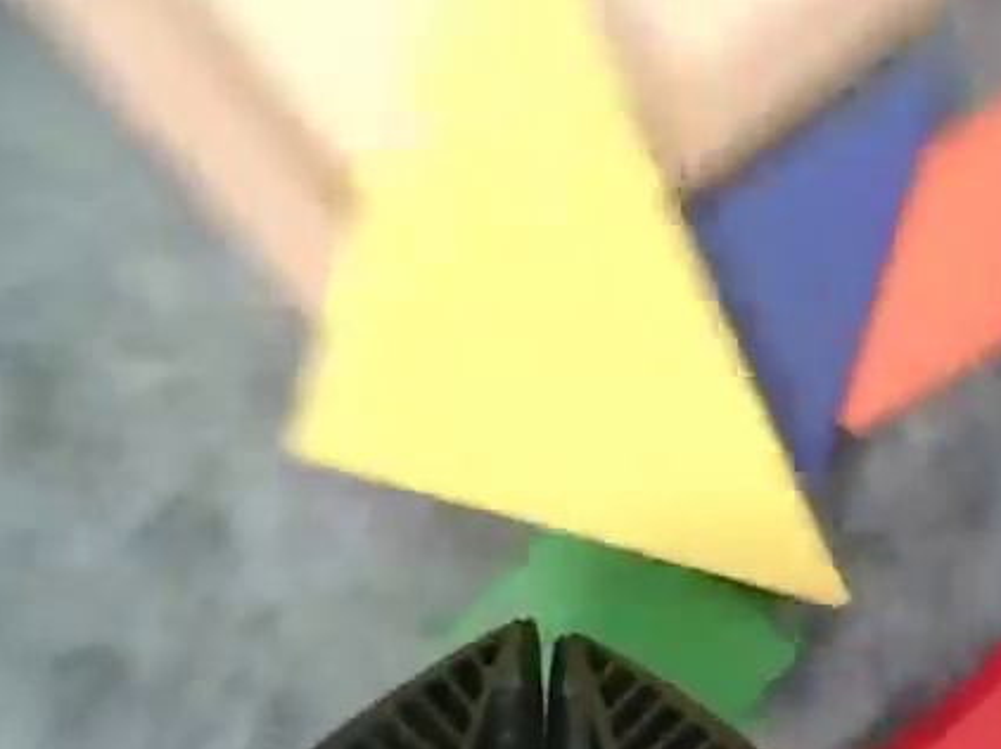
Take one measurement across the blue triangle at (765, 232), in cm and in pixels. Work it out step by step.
Actual size ≈ 2.5 cm
Edges: (688, 207), (882, 271)
Size in the image = √((882 - 688)² + (271 - 207)²) = 204 px
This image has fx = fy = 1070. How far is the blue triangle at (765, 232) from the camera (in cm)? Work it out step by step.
Distance = focal length × actual size / size in the image = 1070 × 2.5 / 204 = 13.1 cm
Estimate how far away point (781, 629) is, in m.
0.15
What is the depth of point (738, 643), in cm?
13.7
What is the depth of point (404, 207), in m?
0.11
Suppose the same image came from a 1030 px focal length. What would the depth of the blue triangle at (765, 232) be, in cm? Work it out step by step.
Distance = focal length × actual size / size in the image = 1030 × 2.5 / 204 = 12.6 cm
